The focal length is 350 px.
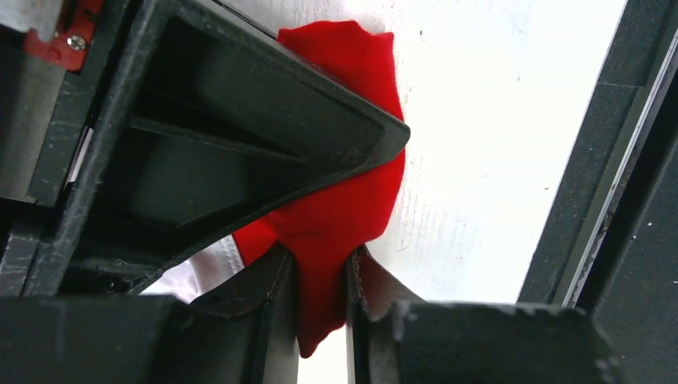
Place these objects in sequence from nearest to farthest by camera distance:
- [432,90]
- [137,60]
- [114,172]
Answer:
[137,60]
[114,172]
[432,90]

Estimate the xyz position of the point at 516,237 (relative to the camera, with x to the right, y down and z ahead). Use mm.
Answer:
(78, 18, 150)

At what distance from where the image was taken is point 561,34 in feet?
0.392

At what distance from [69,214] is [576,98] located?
15.8 centimetres

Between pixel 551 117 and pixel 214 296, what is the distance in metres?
0.132

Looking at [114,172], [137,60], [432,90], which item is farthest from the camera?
[432,90]

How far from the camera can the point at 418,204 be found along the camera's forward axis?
5.78 inches

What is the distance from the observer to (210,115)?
0.256 ft

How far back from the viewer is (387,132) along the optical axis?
10.5 centimetres

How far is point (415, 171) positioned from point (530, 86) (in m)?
0.052

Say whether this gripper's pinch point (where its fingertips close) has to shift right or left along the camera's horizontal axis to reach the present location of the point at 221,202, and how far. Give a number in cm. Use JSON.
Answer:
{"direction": "left", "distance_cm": 2.6}

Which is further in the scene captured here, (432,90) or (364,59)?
(432,90)

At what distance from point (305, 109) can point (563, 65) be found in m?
0.099

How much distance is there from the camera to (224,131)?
8.0cm

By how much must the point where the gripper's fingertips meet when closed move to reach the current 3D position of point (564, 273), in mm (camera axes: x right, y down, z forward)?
(111, 19, 10)

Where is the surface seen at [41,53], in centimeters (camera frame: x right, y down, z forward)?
(-4.5, -2.2, 5.2)

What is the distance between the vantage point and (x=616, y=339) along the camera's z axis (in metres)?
0.168

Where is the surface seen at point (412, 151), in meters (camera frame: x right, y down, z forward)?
(0.030, -0.018, 0.138)

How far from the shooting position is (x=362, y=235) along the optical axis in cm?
11.8

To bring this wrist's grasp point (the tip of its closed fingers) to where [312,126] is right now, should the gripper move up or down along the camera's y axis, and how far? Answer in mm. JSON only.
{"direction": "up", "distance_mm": 35}

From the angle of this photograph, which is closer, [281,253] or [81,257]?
[81,257]

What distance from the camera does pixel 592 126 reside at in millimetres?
132

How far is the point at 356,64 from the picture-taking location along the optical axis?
10.8 centimetres

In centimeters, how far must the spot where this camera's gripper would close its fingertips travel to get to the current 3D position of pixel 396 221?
3.1

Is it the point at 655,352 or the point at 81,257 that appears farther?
the point at 655,352

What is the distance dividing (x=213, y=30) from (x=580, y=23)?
123 mm

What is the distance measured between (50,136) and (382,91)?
0.086 m
